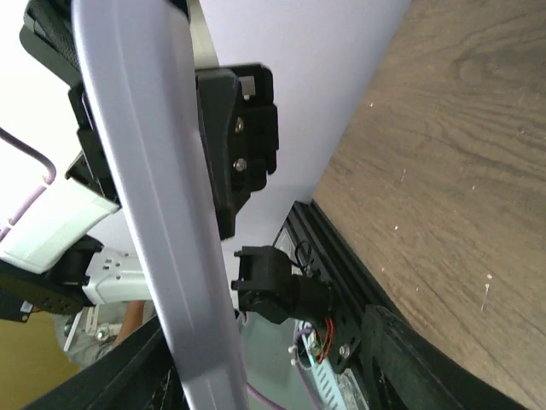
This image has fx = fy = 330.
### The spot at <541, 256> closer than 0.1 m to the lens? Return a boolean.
false

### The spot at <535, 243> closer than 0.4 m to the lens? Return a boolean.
true

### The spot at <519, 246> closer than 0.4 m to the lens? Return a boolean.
true

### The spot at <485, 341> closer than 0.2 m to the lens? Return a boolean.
false

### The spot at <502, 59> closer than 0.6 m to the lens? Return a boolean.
true

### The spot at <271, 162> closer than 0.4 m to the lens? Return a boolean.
true

